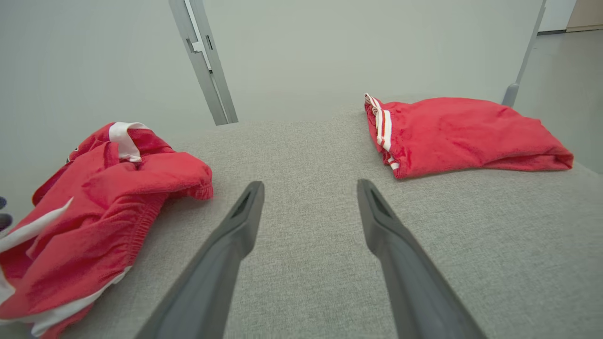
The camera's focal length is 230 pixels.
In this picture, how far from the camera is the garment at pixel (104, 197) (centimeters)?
18.1 centimeters

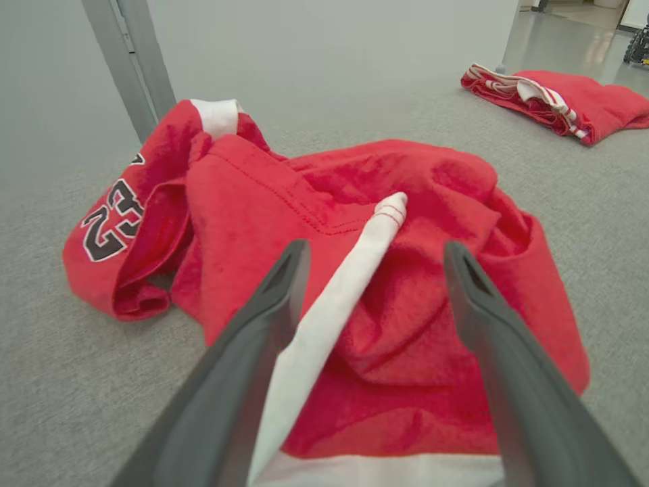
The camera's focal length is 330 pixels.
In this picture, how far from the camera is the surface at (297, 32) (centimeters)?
61.5 centimeters

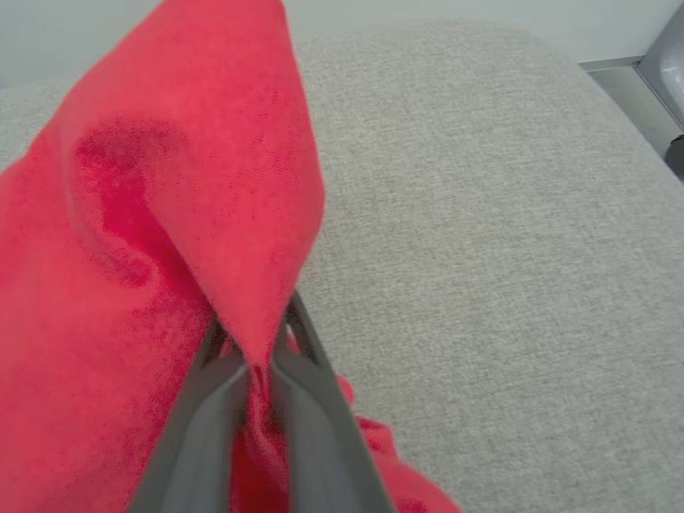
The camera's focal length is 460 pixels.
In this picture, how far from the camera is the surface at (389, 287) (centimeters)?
20.2 centimeters

